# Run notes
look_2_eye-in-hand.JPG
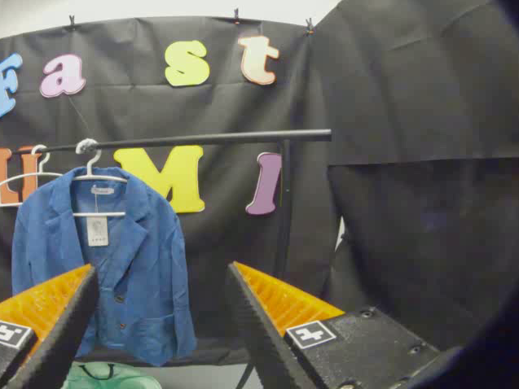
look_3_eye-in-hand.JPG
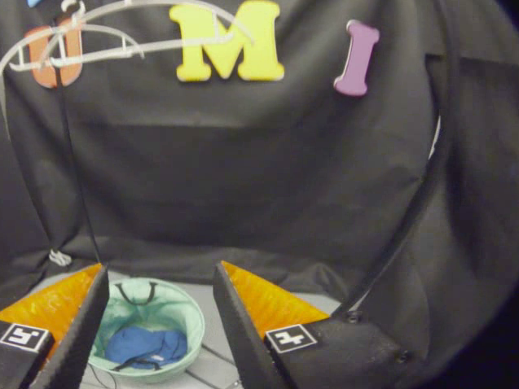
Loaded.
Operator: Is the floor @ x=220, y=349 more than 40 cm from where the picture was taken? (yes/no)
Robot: Yes.
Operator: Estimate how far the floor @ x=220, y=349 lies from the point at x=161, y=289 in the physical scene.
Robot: About 54.8 cm.
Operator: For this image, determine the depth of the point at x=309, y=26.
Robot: About 68.6 cm.
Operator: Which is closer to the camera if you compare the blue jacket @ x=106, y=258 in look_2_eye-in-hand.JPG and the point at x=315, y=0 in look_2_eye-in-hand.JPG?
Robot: The blue jacket @ x=106, y=258 in look_2_eye-in-hand.JPG.
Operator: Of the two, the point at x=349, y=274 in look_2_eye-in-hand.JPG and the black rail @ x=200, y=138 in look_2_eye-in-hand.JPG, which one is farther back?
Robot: The point at x=349, y=274 in look_2_eye-in-hand.JPG.
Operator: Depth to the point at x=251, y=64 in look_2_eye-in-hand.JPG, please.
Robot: About 103.0 cm.
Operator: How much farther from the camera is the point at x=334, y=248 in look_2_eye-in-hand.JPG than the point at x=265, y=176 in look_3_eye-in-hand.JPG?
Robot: 21.4 cm.
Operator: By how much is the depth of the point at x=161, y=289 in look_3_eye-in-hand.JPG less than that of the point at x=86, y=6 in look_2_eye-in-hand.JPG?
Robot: 31.9 cm.
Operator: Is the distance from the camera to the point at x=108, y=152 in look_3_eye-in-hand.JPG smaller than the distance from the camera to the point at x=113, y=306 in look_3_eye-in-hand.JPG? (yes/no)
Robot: No.
